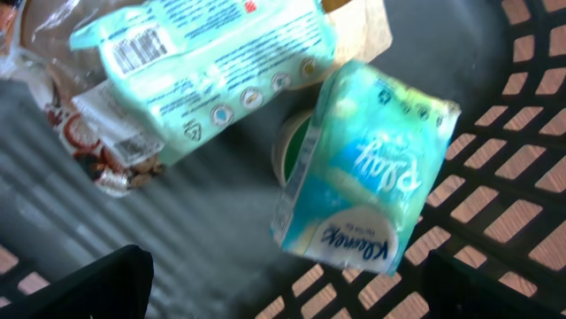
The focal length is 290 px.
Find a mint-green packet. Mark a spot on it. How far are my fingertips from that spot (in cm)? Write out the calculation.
Where the fingertips would meet: pixel (280, 262), depth ≈ 9.5 cm
Mint-green packet: pixel (370, 159), depth ≈ 10.5 cm
Ahead = object depth - fingertip depth = 10.5 - 9.5 = 1.0 cm
Right of the fingertips ≈ 3.2 cm
Down from the fingertips ≈ -3.4 cm
Total distance = √(ahead² + right² + down²) = √(1.0² + 3.2² + (-3.4)²) = 4.8 cm
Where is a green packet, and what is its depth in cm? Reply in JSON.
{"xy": [201, 57], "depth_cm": 14.4}
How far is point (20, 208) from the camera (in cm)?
19.1
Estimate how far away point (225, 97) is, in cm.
15.4
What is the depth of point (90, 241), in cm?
20.3
